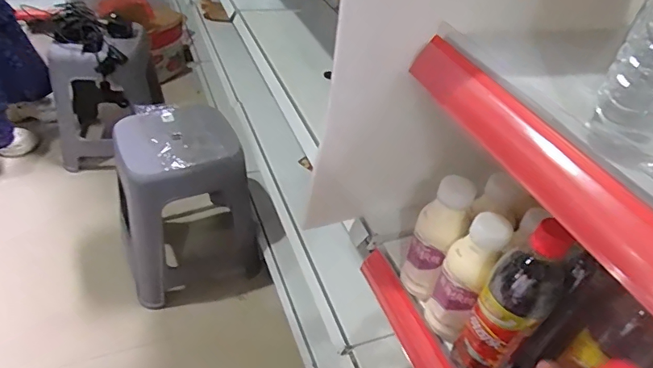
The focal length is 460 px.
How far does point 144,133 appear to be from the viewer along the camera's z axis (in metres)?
1.26

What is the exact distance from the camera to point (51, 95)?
184.7 centimetres

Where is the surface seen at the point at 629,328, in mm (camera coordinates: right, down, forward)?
(264, 126, 400)

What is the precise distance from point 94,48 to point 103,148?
0.36m

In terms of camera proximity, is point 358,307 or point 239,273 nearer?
point 358,307

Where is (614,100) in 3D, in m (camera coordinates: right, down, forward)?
(0.200, -0.058, 0.319)

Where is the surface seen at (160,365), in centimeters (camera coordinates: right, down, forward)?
(-46.3, 50.6, 128.2)

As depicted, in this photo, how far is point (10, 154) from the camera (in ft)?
5.51

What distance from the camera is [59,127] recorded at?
6.454 ft

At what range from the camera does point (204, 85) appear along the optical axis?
2.22 metres

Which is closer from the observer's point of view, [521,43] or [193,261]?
[521,43]

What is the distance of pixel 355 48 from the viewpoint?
453 mm

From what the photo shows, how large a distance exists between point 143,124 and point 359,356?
86.0 centimetres

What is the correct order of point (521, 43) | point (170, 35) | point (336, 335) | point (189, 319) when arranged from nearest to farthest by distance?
point (521, 43), point (336, 335), point (189, 319), point (170, 35)

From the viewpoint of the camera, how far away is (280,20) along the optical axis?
48.71 inches

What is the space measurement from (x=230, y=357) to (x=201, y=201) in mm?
614

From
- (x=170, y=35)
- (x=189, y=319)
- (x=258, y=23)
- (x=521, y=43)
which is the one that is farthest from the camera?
(x=170, y=35)

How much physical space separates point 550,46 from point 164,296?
4.041 feet

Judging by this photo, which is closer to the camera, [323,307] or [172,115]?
[323,307]

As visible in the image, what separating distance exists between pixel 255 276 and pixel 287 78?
63.6cm

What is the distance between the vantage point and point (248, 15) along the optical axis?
4.059ft

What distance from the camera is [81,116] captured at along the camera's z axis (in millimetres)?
1974

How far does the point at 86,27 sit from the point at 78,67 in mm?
161
